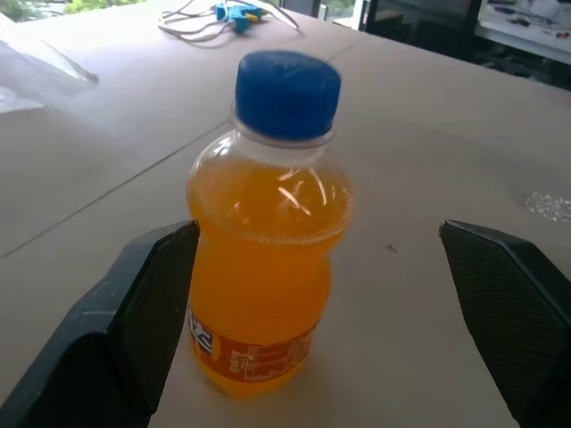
Comparing the point at 208,77 with the point at 220,333, the nearer to the camera is the point at 220,333.
Along the camera's viewing axis, the point at 297,61 is 9.4 centimetres out.
The point at 92,84 sits 39.1 centimetres from the camera.
